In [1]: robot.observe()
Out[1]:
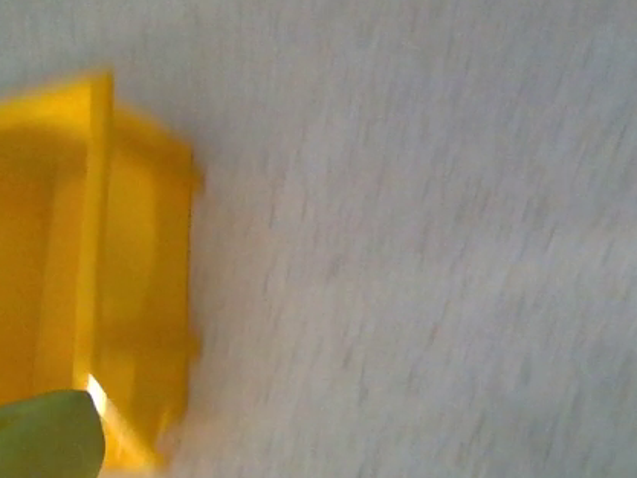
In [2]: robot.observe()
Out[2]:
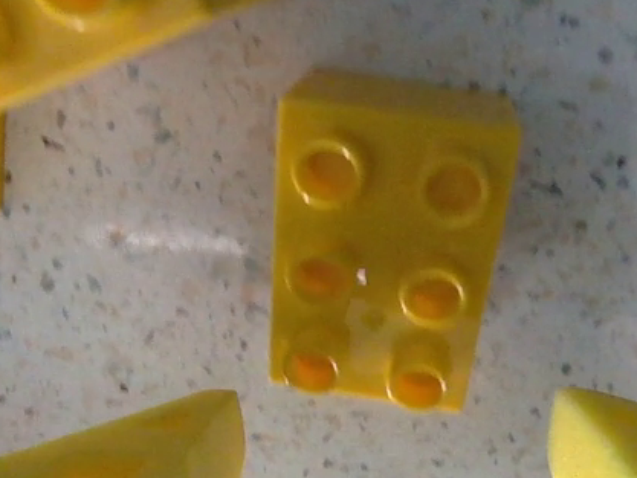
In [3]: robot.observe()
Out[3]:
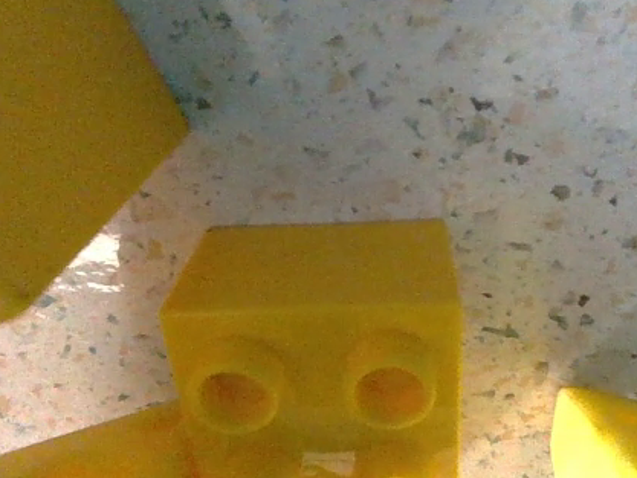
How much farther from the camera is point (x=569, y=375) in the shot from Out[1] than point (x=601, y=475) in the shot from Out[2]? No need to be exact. 7 inches
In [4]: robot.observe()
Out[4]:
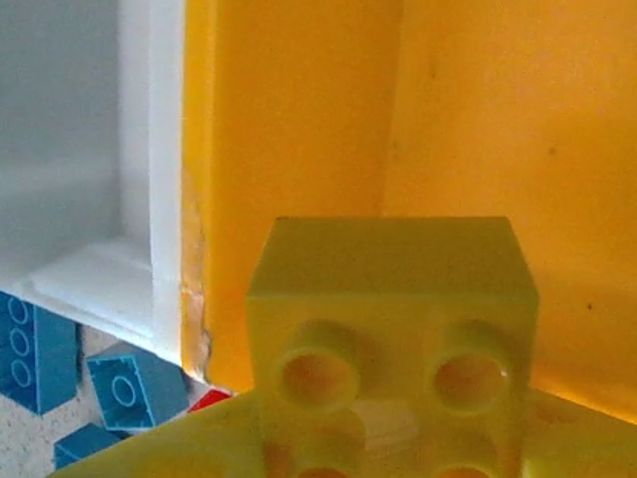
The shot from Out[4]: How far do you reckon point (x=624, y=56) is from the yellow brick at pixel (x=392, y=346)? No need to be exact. 5 inches
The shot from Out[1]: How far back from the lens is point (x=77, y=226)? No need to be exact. 15 inches
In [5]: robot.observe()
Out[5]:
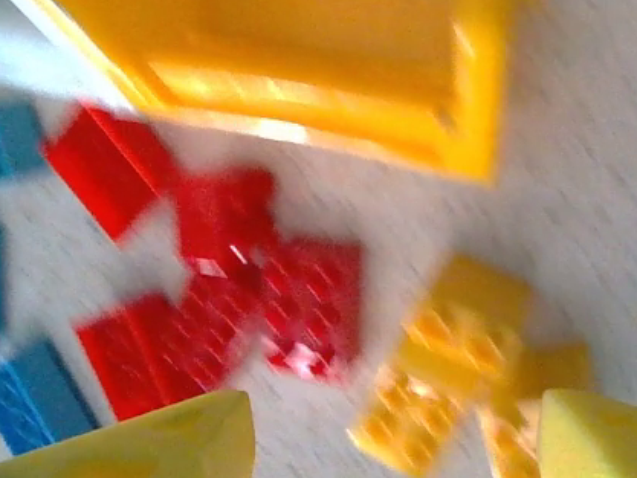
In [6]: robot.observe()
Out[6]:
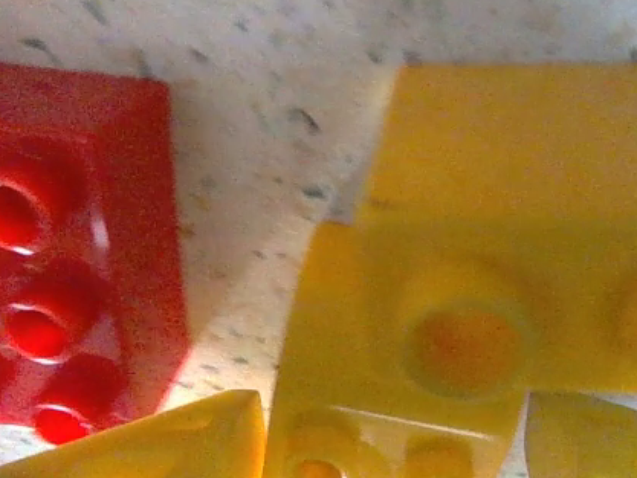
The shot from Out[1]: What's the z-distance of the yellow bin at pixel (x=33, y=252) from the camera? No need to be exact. 14 inches
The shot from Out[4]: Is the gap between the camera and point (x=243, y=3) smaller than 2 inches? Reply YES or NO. NO
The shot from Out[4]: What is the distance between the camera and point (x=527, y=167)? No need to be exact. 6 inches
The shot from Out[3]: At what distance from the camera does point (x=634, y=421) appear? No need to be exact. 3 inches
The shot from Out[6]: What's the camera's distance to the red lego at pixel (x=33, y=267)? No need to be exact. 3 inches
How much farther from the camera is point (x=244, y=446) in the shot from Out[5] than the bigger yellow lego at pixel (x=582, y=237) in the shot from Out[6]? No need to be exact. 2 inches
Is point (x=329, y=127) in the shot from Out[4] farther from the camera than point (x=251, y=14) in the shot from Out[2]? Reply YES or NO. YES
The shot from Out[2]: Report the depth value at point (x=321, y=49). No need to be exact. 4 inches
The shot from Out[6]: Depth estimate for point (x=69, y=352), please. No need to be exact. 3 inches
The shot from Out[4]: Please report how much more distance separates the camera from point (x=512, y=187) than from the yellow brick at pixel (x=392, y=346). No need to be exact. 4 inches
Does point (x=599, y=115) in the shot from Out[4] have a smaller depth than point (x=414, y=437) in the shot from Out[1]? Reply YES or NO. YES
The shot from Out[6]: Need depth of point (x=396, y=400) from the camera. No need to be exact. 3 inches
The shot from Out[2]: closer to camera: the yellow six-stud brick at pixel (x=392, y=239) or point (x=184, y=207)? the yellow six-stud brick at pixel (x=392, y=239)
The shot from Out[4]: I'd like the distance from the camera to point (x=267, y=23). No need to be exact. 5 inches
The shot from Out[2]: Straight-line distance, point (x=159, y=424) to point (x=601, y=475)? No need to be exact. 2 inches
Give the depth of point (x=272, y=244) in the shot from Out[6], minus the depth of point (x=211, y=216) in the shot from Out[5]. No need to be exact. -5 inches
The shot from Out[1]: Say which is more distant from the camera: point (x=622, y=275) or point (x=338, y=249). point (x=338, y=249)
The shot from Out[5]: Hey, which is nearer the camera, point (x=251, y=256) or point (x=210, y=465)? point (x=210, y=465)
